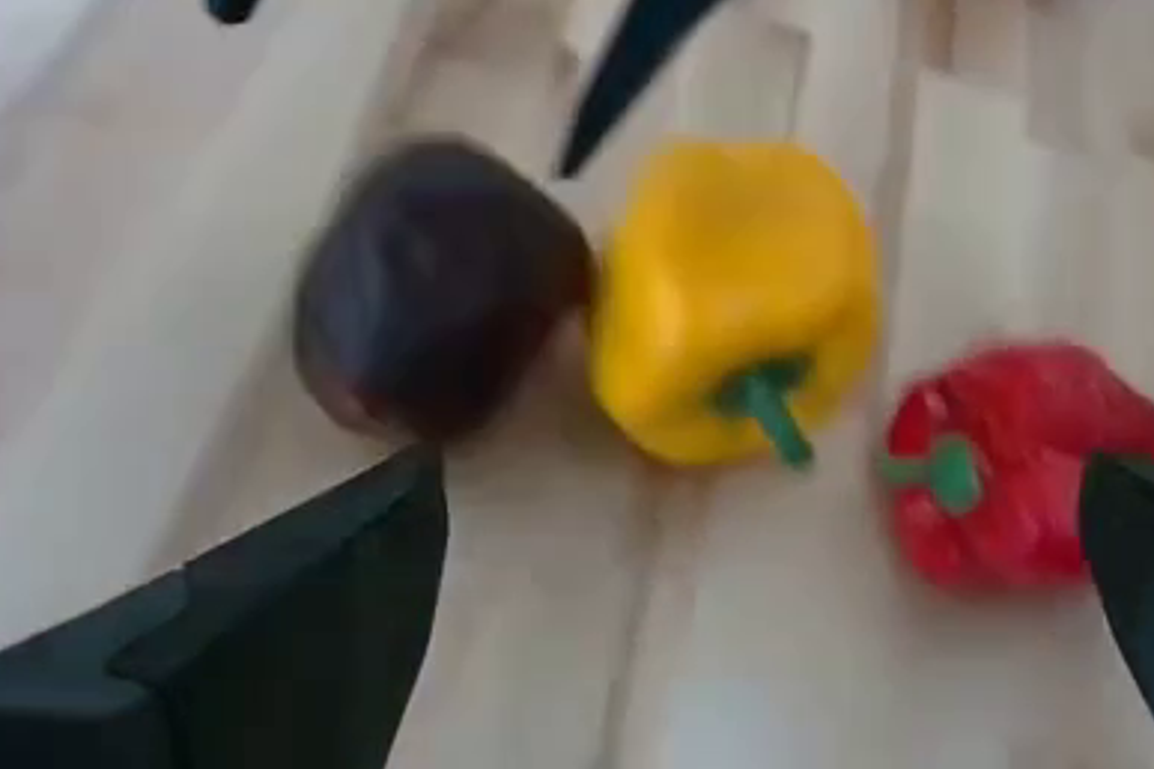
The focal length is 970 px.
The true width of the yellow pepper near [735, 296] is 2.8 in.
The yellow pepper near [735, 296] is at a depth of 8.7 in.
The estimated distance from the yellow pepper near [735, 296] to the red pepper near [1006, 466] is 3.1 in.
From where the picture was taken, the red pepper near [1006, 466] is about 9.1 in away.
